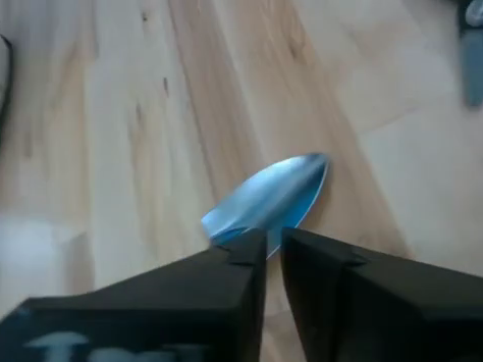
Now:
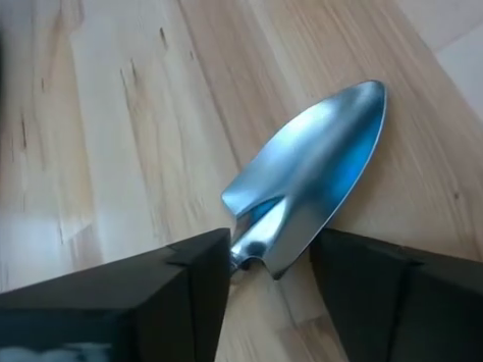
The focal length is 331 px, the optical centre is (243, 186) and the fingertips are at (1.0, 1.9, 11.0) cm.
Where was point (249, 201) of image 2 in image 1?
[221, 228]
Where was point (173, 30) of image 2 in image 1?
[175, 81]
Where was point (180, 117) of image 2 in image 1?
[173, 153]
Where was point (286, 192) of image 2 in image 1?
[250, 225]
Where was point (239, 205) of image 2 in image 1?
[213, 230]
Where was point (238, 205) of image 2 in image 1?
[213, 230]
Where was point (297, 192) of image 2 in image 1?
[258, 226]
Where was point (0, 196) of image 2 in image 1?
out of view
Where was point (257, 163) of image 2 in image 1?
[231, 200]
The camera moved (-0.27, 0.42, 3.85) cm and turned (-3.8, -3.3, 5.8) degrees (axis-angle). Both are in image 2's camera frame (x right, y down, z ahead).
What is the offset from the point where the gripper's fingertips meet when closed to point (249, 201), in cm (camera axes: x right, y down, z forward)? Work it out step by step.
Match in image 1: (221, 228)
Lens distortion: small
With the camera's turn undone = (221, 228) rotated by (3.8, 3.3, -5.8) degrees = (243, 207)
Shift in x = 243 − 249 = -6 px, too small to triangulate
Estimated depth ≈ 11.2 cm
Right of the camera = (x − centre x) × depth ÷ focal length = (249 − 243) × 11.2 ÷ 331 = 0.2 cm
Down from the camera = (y − centre y) × depth ÷ focal length = (201 − 186) × 11.2 ÷ 331 = 0.5 cm
From the fingertips = (right, down, depth) − fingertips = (0.2, 0.5, 11.2) − (1.0, 1.9, 11.0) = (-0.8, -1.4, 0.2) cm
Between the fingers? maybe
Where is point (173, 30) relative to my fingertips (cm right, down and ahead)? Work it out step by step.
Match in image 1: (175, 81)
Lens distortion: small
With the camera's turn undone = (175, 81) rotated by (3.8, 3.3, -5.8) degrees = (182, 64)
Shift in y = 64 − 30 = 34 px
Pixels from centre = 64 − 186 = -122 px
Depth = (focal length × move down − pixels from centre × move ahead) ÷ shift = (331 × 0.42 − (-122) × 3.85) ÷ 34 = (139.02 − (-469.7)) ÷ 34 = 608.72 ÷ 34 = 17.9 cm
Right of the camera = (x − centre x) × depth ÷ focal length = (173 − 243) × 17.9 ÷ 331 = -3.8 cm
Down from the camera = (y − centre y) × depth ÷ focal length = (30 − 186) × 17.9 ÷ 331 = -8.4 cm
From the fingertips = (right, down, depth) − fingertips = (-3.8, -8.4, 17.9) − (1.0, 1.9, 11.0) = (-4.8, -10.3, 6.9) cm
Between the fingers? no
